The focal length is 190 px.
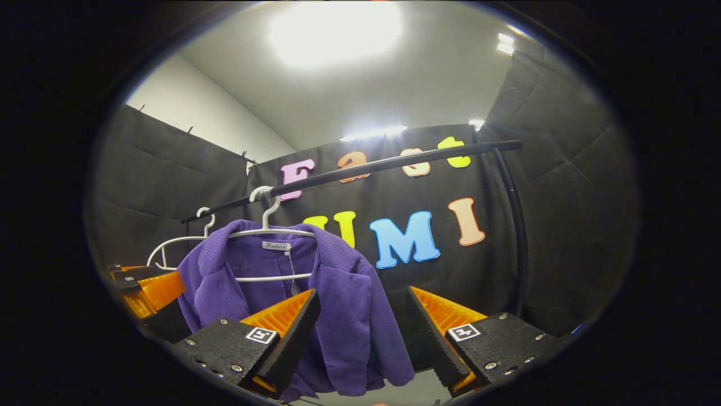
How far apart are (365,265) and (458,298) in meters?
0.765

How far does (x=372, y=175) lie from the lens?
3.583ft

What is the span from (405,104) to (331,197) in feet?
7.214

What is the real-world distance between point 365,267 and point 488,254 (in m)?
0.808

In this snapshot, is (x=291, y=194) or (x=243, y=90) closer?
(x=291, y=194)

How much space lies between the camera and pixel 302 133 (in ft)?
9.048

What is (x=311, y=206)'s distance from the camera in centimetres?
107.4

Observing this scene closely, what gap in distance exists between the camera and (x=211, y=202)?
866 mm

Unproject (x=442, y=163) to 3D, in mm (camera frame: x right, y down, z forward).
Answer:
(510, -313, 1029)

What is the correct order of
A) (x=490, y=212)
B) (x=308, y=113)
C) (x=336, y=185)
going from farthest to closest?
(x=308, y=113) > (x=336, y=185) > (x=490, y=212)

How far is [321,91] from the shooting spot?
1.891 m

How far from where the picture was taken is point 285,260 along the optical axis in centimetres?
30.9

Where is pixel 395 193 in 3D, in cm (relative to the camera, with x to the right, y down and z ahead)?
(19.4, -9.1, 102.3)

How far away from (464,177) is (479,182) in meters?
0.104

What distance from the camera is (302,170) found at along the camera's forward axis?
119.6cm

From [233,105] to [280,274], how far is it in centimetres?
276.8

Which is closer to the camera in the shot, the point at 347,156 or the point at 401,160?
the point at 401,160

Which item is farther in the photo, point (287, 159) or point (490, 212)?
point (287, 159)

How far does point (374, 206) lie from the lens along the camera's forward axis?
1016mm

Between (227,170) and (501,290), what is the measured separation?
1968 mm

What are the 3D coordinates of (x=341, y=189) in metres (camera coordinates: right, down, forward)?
(-0.120, -0.123, 1.090)

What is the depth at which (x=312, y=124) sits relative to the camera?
2564mm

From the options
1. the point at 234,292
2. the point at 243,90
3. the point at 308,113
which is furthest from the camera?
the point at 308,113
